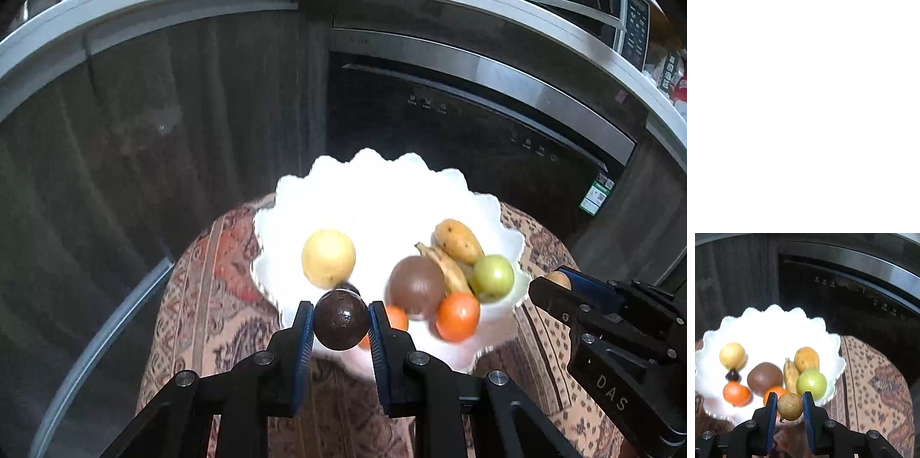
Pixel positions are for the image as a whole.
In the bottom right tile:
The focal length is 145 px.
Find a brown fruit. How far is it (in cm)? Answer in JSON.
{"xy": [765, 376], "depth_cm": 22.7}
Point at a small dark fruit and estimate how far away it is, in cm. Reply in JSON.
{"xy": [733, 375], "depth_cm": 25.8}
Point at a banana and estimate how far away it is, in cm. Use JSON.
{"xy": [790, 374], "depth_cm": 25.5}
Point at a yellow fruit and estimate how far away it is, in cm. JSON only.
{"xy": [732, 355], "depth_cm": 26.2}
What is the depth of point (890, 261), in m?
0.21
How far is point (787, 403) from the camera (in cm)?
11.2
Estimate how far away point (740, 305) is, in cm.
49.8
